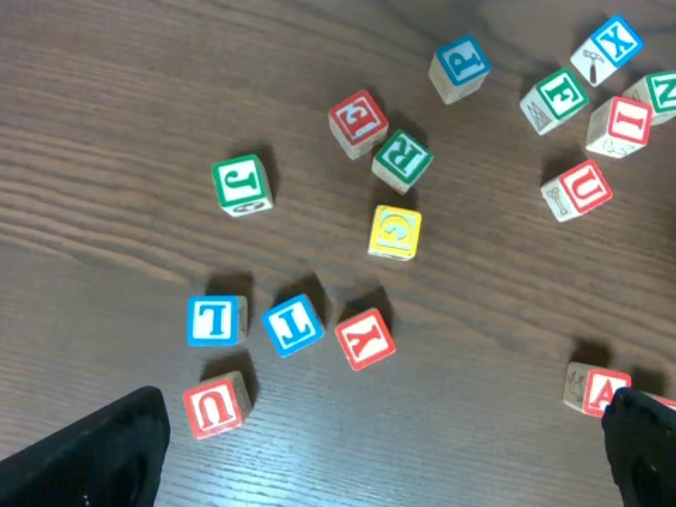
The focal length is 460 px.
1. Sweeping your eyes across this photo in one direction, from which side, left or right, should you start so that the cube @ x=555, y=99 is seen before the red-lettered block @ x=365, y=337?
Right.
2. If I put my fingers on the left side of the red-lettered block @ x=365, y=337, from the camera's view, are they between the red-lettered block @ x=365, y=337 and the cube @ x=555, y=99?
No.
